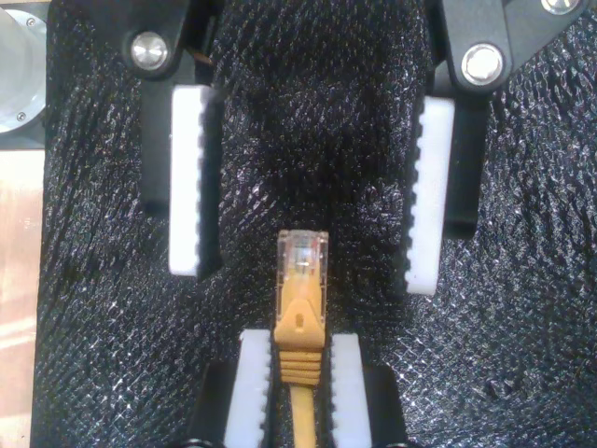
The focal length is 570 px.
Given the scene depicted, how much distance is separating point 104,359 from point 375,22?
33.2cm

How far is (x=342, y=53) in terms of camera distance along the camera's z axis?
437 mm

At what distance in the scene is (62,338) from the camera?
1.465 ft

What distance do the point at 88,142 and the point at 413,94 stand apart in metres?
0.258

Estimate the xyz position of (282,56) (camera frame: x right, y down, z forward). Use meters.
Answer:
(-0.018, -0.128, 0.441)

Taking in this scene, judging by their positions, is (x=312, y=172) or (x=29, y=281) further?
(x=29, y=281)

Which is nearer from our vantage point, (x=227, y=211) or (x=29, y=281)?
(x=227, y=211)

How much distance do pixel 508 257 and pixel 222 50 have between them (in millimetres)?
267

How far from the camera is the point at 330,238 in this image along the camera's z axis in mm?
427

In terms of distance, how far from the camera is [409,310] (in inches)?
16.41

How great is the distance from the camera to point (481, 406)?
1.324ft

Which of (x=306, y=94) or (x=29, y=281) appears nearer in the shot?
(x=306, y=94)

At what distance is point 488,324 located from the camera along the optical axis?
0.410 meters

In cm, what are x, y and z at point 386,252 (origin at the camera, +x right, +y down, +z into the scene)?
(6.0, 2.3, 42.2)

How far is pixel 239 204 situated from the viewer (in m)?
0.438

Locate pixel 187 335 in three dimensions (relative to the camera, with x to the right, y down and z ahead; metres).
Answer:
(-0.089, 0.086, 0.434)

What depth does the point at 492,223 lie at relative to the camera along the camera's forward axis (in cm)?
41.7

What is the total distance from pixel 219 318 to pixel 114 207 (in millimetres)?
122

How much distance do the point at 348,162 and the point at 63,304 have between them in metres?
0.249

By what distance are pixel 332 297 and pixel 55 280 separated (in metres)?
0.220

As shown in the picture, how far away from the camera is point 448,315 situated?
16.29 inches
